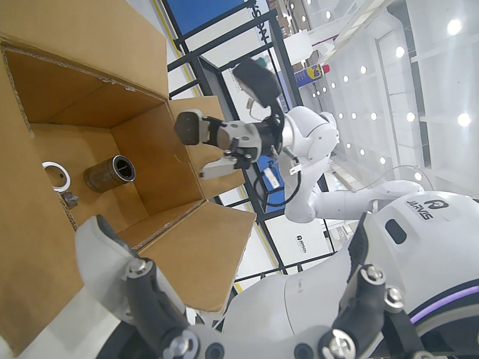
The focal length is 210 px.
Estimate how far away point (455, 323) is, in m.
0.275
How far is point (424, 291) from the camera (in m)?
0.289
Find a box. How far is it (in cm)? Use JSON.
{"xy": [83, 82], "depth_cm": 26.7}
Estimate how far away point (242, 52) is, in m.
2.709
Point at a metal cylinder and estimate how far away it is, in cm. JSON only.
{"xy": [116, 171], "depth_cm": 35.6}
